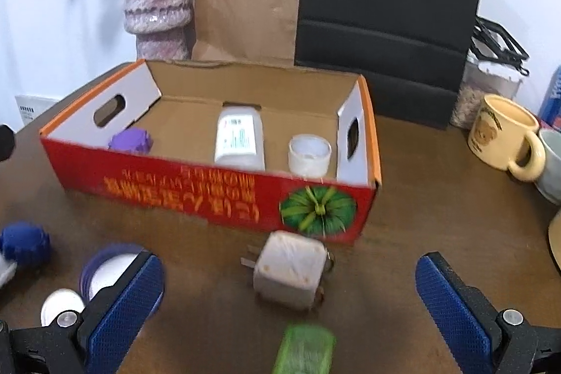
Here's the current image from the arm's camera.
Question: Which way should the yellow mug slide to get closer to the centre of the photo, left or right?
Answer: left

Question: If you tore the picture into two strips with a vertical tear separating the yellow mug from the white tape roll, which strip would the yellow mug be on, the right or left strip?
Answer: right

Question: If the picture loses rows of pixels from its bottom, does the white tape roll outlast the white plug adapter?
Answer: yes

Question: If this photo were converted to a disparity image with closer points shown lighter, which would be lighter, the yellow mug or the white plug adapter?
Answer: the white plug adapter

